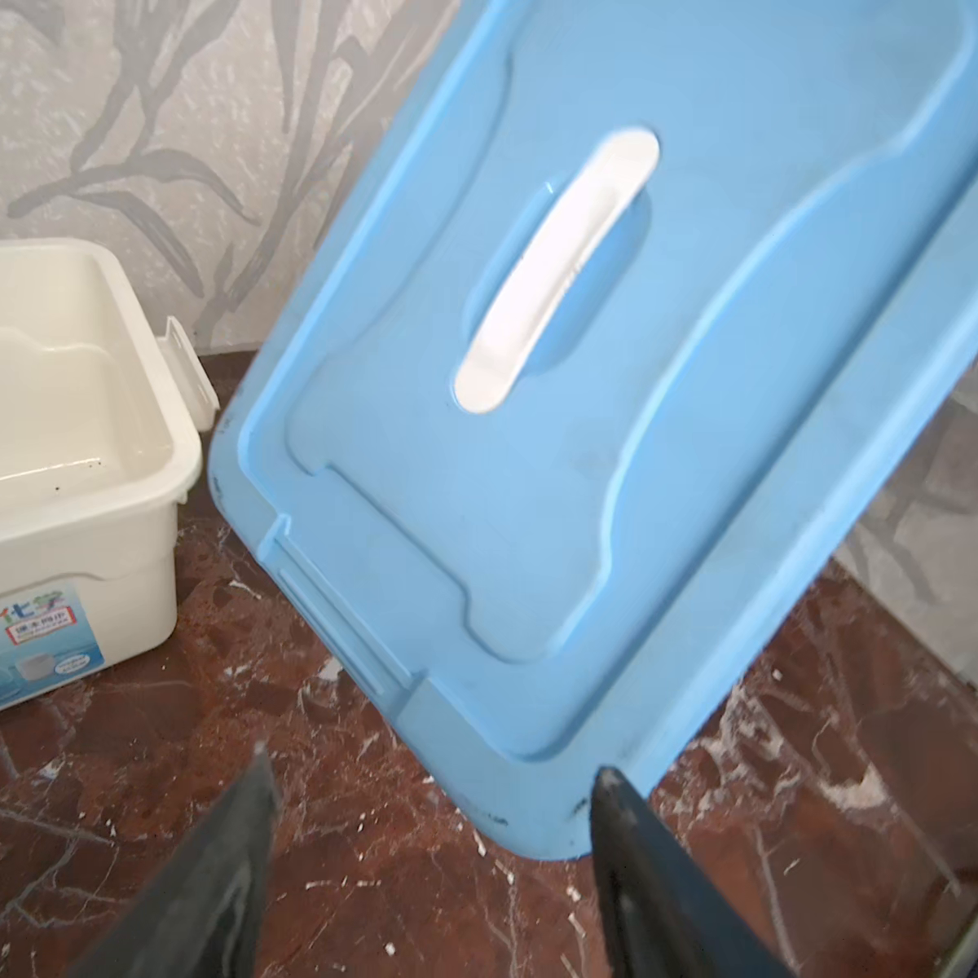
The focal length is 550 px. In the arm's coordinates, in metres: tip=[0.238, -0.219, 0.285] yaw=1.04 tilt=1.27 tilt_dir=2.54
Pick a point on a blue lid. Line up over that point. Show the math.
Blue lid: pixel (695, 229)
Going straight down, the gripper lands: below the image
Error right in the image ≈ 0.074 m
Error up in the image ≈ 0.142 m
Image right, in the arm's axes = (cos(yaw), sin(yaw)) = (cos(1.04), sin(1.04)) = (0.506, 0.862)
Image up, in the arm's axes = (-sin(yaw), cos(yaw)) = (-0.862, 0.506)
Move = error right × image right + error up × image up = 0.074 × (0.506, 0.862) + 0.142 × (-0.862, 0.506) = (-0.085, 0.136) m
Goal = tip + move = (0.238, -0.219) + (-0.085, 0.136) = (0.153, -0.083) m
Distance to move = √((-0.085)² + 0.136²) = 0.160 m
Lined up before moving (within 0.02 m)? 0.160 ≥ 0.02, so no
